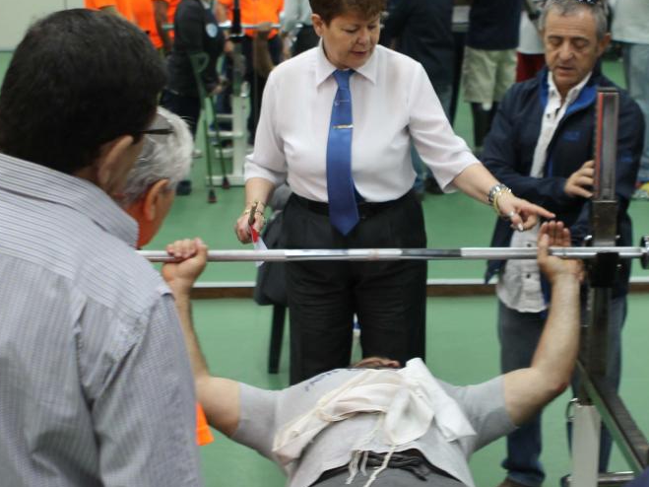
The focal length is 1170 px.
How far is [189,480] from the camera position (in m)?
1.41

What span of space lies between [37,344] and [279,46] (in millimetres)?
6622

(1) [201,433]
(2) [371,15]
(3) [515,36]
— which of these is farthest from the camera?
(3) [515,36]

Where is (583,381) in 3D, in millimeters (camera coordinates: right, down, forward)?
(595, 316, 2672)

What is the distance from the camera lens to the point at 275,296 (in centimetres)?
406

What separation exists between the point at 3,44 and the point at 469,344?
410cm

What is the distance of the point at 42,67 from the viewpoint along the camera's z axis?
1.39 metres

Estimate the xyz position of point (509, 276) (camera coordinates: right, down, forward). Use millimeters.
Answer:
(501, 90, 3146)

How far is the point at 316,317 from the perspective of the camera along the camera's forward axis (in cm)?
314

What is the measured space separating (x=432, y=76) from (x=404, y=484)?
500 cm

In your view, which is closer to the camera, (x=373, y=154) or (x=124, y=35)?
(x=124, y=35)

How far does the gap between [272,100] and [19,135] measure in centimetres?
172

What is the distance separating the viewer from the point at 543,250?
98.4 inches

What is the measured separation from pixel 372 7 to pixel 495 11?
4467 millimetres

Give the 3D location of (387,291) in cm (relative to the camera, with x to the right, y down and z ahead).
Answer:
(17, 13, 311)

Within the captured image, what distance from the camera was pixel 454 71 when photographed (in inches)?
319

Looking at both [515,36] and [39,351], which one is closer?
[39,351]

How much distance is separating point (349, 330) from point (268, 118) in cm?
62

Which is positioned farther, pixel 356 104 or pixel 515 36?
pixel 515 36

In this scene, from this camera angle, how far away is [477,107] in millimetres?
7537

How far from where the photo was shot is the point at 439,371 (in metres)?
4.39

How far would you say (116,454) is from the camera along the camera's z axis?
136 cm

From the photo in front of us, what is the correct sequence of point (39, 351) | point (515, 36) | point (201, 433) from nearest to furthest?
1. point (39, 351)
2. point (201, 433)
3. point (515, 36)
